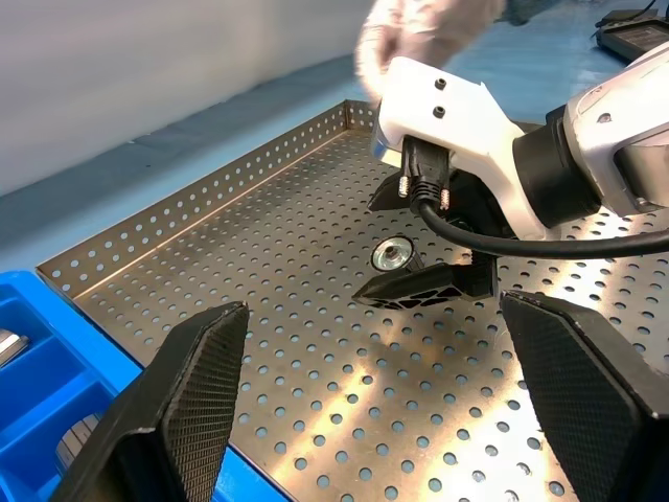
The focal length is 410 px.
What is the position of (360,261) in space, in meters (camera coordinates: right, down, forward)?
(0.020, 0.007, 0.331)

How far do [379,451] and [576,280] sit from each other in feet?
0.608

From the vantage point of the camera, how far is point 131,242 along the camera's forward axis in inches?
14.55

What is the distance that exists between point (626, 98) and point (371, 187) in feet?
0.929

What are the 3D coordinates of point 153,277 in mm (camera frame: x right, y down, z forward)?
(-156, 21, 353)

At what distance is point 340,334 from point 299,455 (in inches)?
3.21

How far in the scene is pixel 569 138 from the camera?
0.170 meters

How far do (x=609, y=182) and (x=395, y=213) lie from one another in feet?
0.740

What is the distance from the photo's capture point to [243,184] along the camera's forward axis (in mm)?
448

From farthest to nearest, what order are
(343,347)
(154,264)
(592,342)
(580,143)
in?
(154,264) → (343,347) → (580,143) → (592,342)

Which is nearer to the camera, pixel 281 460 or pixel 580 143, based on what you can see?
pixel 580 143

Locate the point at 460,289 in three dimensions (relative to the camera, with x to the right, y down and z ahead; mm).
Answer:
(69, 20, 227)

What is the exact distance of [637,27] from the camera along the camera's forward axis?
692 mm

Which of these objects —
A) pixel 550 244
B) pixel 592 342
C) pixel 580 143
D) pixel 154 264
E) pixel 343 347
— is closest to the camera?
pixel 592 342

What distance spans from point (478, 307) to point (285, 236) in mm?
179

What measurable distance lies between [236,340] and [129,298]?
0.283 m

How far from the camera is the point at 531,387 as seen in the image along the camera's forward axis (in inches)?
3.69

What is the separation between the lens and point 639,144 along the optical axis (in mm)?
149

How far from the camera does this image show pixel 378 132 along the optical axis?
175 mm

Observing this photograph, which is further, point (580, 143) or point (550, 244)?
point (580, 143)

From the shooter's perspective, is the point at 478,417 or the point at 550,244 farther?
the point at 478,417

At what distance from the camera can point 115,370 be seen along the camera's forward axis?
0.198 metres

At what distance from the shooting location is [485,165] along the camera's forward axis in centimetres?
17.5
